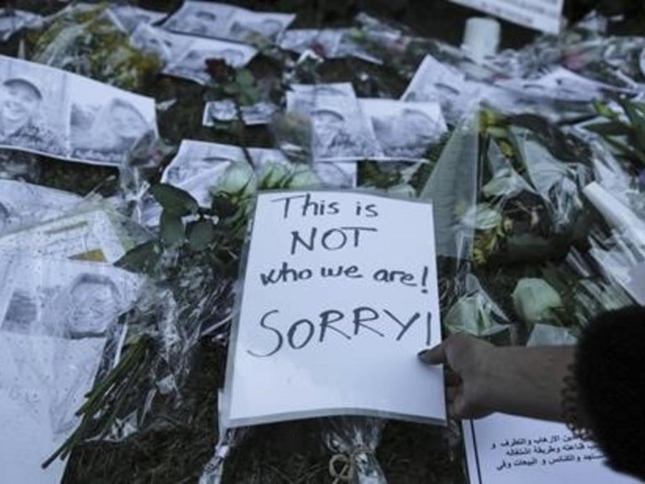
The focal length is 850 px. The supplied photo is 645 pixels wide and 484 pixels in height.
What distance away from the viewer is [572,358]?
2.42 feet

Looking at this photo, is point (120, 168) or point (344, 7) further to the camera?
point (344, 7)

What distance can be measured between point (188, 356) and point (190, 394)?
0.05 meters

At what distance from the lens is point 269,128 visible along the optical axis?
1.50 meters

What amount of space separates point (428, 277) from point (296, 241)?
0.58ft

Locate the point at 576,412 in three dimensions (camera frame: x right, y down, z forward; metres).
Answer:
(0.21, 0.14, 0.70)

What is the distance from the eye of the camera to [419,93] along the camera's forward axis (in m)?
1.66

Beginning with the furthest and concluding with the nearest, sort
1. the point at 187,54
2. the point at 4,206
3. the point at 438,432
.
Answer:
the point at 187,54
the point at 4,206
the point at 438,432

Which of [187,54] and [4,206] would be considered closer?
[4,206]

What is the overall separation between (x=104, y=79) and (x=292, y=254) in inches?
26.0

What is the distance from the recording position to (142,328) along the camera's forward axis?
1.08 meters

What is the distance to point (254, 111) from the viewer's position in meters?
1.56

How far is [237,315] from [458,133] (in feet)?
1.75

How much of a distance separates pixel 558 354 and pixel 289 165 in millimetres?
673

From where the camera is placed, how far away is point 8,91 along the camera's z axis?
4.59ft

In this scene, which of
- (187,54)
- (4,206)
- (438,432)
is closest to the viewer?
(438,432)

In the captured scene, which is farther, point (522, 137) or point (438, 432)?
point (522, 137)

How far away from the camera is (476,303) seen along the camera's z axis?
1107 mm

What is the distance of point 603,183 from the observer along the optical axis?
52.6 inches

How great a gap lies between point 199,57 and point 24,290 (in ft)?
2.55

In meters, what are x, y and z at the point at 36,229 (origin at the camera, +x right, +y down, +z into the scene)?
(-0.40, -0.02, 1.20)

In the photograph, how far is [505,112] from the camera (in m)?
1.56

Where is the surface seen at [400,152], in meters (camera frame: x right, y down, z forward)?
(0.13, -0.15, 1.45)
